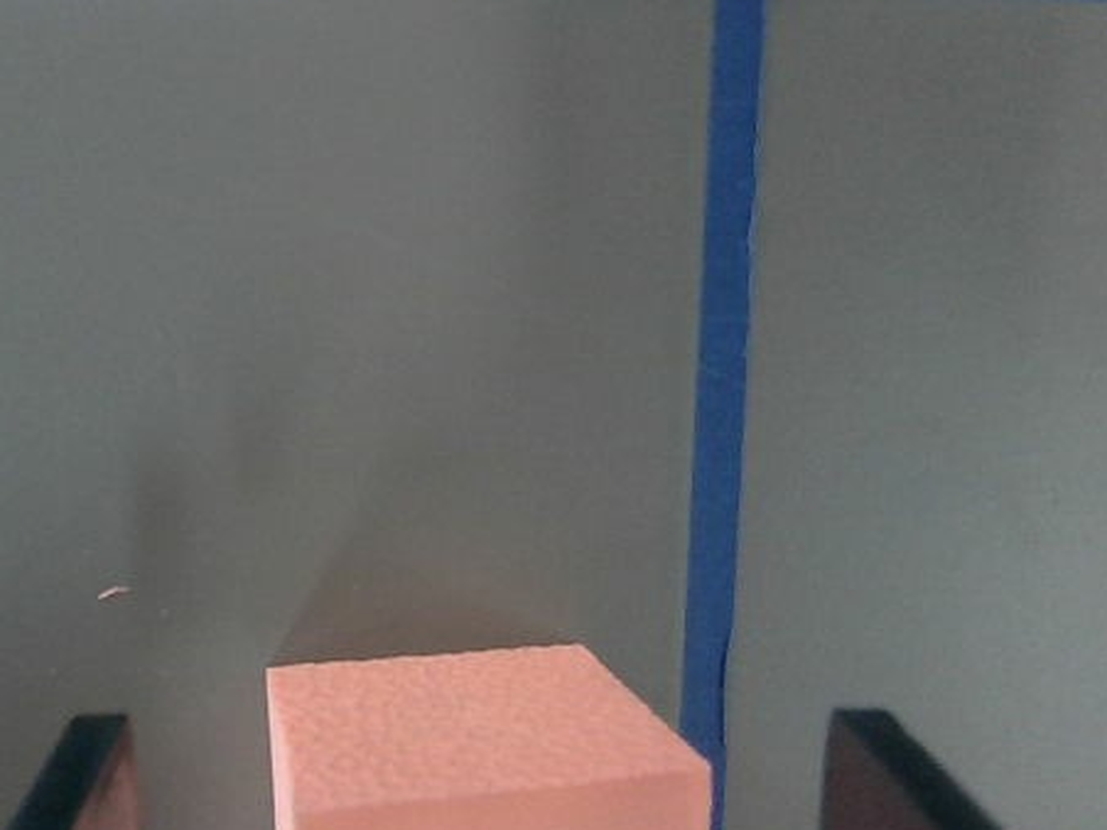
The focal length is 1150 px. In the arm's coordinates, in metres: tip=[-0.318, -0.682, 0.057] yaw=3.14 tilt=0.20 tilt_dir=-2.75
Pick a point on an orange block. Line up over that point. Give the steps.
Orange block: at (497, 821)
Going straight down, the gripper lands at: (464, 729)
Offset right in the image ≈ 0.002 m
Offset up in the image ≈ -0.008 m
Image right, in the arm's axes = (cos(yaw), sin(yaw)) = (cos(3.14), sin(3.14)) = (-1.000, 0.002)
Image up, in the arm's axes = (-sin(yaw), cos(yaw)) = (-0.002, -1.000)
Move = offset right · image right + offset up · image up = 0.002 · (-1.000, 0.002) + (-0.008) · (-0.002, -1.000) = (-0.002, 0.008) m
Goal = tip + move = (-0.318, -0.682) + (-0.002, 0.008) = (-0.320, -0.674) m
Distance to move = √((-0.002)² + 0.008²) = 0.008 m
Lined up before the move (within 0.02 m)? 0.008 < 0.02, so yes
